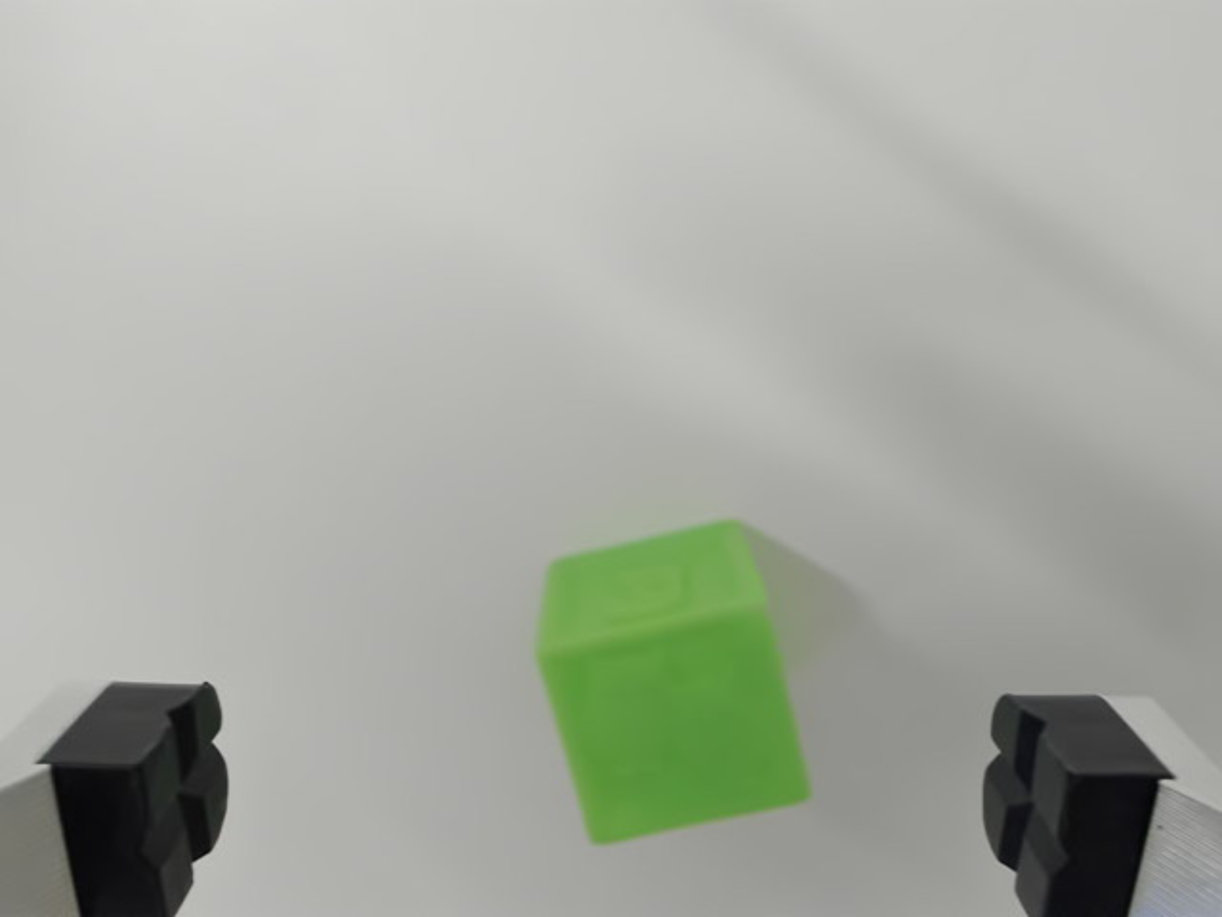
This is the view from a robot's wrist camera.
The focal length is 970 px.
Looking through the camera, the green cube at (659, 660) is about 20.4 cm away.
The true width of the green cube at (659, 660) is 4.9 cm.
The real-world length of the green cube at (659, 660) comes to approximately 7.0 cm.
